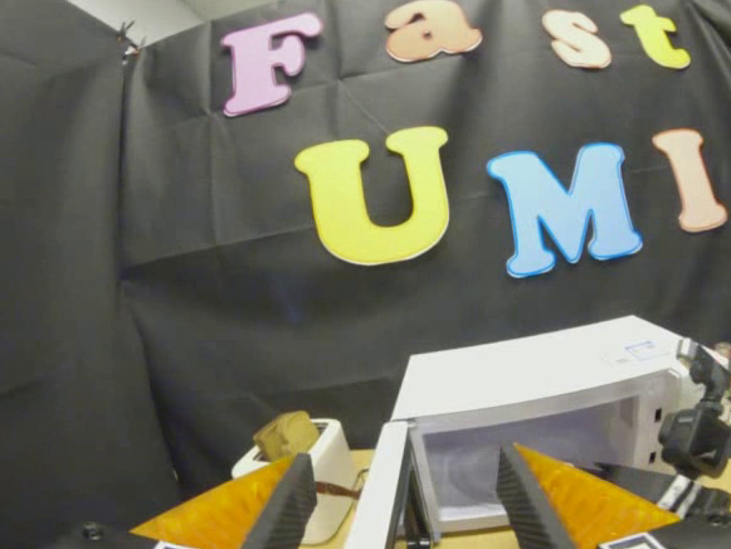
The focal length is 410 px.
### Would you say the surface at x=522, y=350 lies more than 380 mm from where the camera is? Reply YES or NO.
YES

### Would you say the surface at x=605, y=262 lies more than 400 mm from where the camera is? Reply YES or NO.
YES

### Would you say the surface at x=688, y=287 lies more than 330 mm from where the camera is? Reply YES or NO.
YES

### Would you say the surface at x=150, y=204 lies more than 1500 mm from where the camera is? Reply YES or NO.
NO

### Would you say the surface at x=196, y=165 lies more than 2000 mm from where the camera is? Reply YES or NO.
NO

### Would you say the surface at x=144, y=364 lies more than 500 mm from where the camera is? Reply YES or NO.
YES

